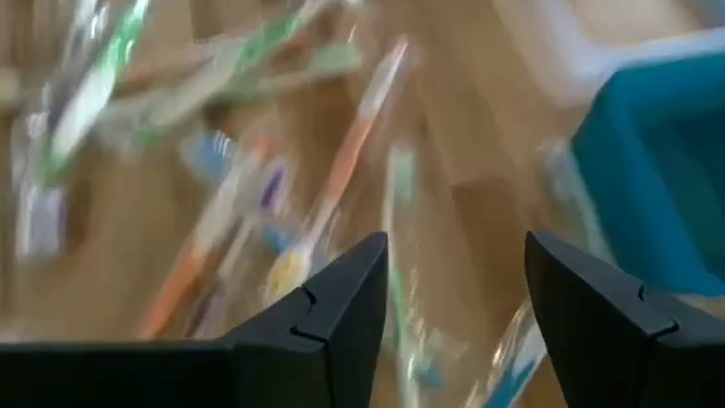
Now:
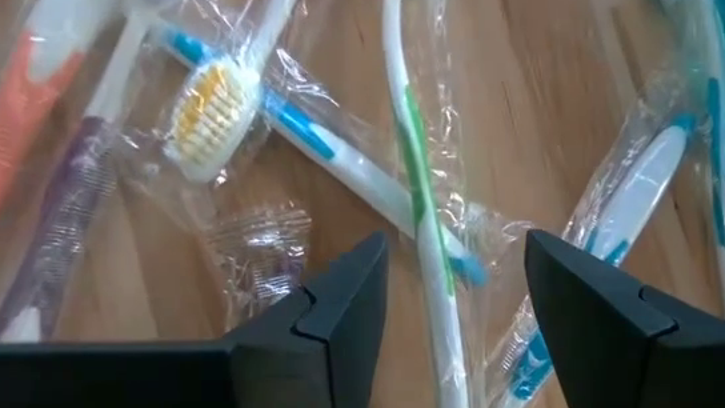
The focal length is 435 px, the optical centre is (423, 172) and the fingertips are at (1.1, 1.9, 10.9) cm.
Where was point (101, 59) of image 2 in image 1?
[226, 247]
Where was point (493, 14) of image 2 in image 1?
[450, 212]
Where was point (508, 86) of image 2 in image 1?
[461, 262]
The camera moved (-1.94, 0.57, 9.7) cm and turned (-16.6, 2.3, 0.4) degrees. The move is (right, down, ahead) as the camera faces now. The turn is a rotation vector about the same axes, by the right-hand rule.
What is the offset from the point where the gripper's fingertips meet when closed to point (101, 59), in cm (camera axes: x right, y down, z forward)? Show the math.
In image 1: (226, 247)
Lens distortion: small
Corrected for the turn = (226, 247) rotated by (16.6, -2.3, -0.4) degrees = (206, 122)
Parallax in x = 206 - 101 = 105 px
Pixels from centre = 206 - 423 = -217 px
Depth = (focal length * move right - pixels from centre * move ahead) / parallax = (435 * (-1.94) - (-217) * 9.7) / 105 = (-843.9 - (-2104.9)) / 105 = 1261 / 105 = 12.0 cm
Right of the camera = (x - centre x) * depth / focal length = (101 - 423) * 12.0 / 435 = -8.9 cm
Down from the camera = (y - centre y) * depth / focal length = (59 - 172) * 12.0 / 435 = -3.1 cm
From the fingertips = (right, down, depth) - fingertips = (-8.9, -3.1, 12.0) - (1.1, 1.9, 10.9) = (-10.0, -5.0, 1.1) cm
Would the fingertips close on that exact spot? no
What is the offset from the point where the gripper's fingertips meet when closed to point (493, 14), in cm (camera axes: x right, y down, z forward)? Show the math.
In image 1: (450, 212)
Lens distortion: small
Corrected for the turn = (450, 212) rotated by (16.6, -2.3, -0.4) degrees = (433, 85)
Parallax in y = 85 - 14 = 71 px
Pixels from centre = 85 - 172 = -87 px
Depth = (focal length * move down - pixels from centre * move ahead) / parallax = (435 * 0.57 - (-87) * 9.7) / 71 = (247.95 - (-843.9)) / 71 = 1091.85 / 71 = 15.4 cm
Right of the camera = (x - centre x) * depth / focal length = (493 - 423) * 15.4 / 435 = 2.5 cm
Down from the camera = (y - centre y) * depth / focal length = (14 - 172) * 15.4 / 435 = -5.6 cm
From the fingertips = (right, down, depth) - fingertips = (2.5, -5.6, 15.4) - (1.1, 1.9, 10.9) = (1.4, -7.5, 4.5) cm
Would the fingertips close on that exact spot? no
